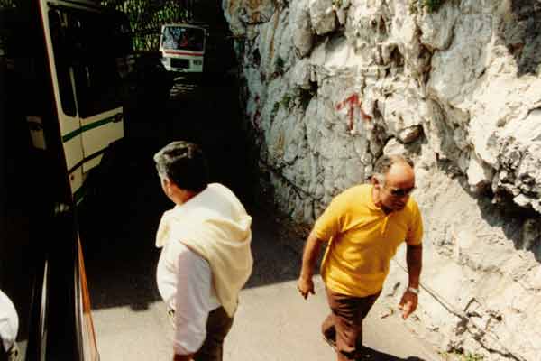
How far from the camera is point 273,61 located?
8320 mm

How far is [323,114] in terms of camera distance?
6285 mm

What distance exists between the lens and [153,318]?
4578 millimetres

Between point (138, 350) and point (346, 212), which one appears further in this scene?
point (138, 350)

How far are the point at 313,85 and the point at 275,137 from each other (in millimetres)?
1503

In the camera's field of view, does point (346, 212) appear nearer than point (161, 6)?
Yes

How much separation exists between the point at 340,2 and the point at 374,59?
1103 millimetres

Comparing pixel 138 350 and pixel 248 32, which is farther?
pixel 248 32

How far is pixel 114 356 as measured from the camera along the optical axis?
3.98 metres

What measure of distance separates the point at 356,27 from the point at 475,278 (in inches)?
126

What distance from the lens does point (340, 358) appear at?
346 cm

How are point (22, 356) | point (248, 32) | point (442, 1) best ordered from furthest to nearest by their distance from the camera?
point (248, 32), point (442, 1), point (22, 356)

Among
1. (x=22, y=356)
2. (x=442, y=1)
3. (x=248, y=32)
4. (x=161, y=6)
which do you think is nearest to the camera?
(x=22, y=356)

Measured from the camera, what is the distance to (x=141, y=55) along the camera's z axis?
12.1 meters

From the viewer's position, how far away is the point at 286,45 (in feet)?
25.3

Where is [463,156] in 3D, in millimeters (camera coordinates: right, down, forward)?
(1759, -218, 4031)

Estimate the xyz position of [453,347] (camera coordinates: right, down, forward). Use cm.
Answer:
(169, 154, 407)

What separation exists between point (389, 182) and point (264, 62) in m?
6.63

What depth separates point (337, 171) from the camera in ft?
19.6

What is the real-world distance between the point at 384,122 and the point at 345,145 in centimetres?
92

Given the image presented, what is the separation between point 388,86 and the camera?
16.0ft

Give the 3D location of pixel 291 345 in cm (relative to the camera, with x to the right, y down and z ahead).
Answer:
(20, 158, 423)

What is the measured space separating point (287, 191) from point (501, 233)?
4.07m
